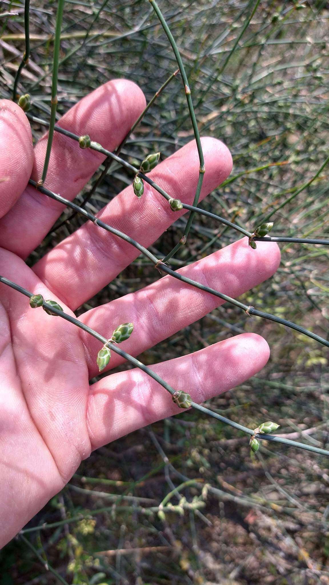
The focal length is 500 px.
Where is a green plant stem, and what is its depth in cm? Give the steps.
Pixel: (118, 150)
Opposite edges: (55, 230), (178, 69)
Apparent span = √((178 - 55)² + (230 - 69)²) = 203 px
Actual span ≈ 7.9 cm
Depth = focal length · actual span / apparent span = 500 · 7.9 / 203 = 19.5 cm
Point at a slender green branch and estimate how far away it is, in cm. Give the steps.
Pixel: (138, 174)
Opposite edges: (26, 114), (249, 237)
Apparent span = √((249 - 26)² + (237 - 114)²) = 255 px
Actual span ≈ 8.8 cm
Depth = focal length · actual span / apparent span = 500 · 8.8 / 255 = 17.3 cm
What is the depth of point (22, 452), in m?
0.18
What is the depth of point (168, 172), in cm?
19.9
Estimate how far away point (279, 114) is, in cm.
27.1
